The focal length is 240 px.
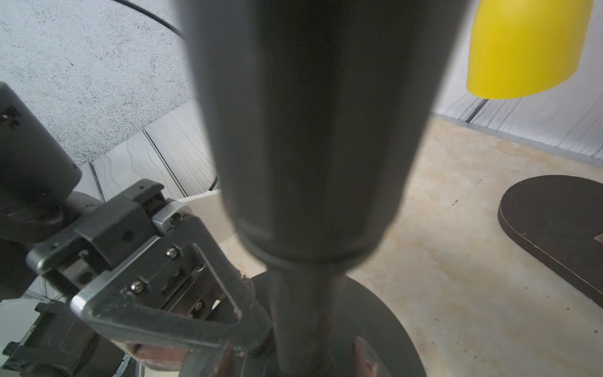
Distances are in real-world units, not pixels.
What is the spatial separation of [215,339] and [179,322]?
1.9 centimetres

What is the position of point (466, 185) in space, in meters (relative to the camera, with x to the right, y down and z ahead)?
(0.264, -0.004, 0.399)

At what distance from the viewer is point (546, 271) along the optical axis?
0.915 feet

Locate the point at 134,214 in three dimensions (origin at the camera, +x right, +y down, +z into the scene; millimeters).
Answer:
(-88, 13, 124)

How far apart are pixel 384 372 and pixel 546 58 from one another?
27.6cm

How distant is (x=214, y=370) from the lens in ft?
0.232

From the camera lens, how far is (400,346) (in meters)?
0.111

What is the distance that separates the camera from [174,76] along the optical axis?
0.504 m

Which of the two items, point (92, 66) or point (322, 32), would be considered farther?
point (92, 66)

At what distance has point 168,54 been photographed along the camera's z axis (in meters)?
0.484

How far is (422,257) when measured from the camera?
33.7cm

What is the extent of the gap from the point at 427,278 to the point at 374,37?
1.132 feet

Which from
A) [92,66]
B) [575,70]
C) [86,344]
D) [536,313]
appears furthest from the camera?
[92,66]

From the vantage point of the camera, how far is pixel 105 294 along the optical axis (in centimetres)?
10.6

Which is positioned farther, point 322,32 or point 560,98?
point 560,98

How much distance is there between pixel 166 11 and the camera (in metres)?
0.455

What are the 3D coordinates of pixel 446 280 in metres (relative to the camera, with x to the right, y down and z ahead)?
(0.183, 0.110, 0.306)

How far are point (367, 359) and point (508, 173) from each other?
0.436 m

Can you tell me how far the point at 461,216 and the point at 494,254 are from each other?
0.217ft

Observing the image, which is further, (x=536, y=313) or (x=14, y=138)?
(x=536, y=313)

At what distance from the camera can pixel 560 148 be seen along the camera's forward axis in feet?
1.294

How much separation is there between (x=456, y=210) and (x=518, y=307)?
14.1 cm

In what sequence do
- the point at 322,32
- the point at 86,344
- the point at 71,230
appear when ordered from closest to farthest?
the point at 322,32
the point at 71,230
the point at 86,344
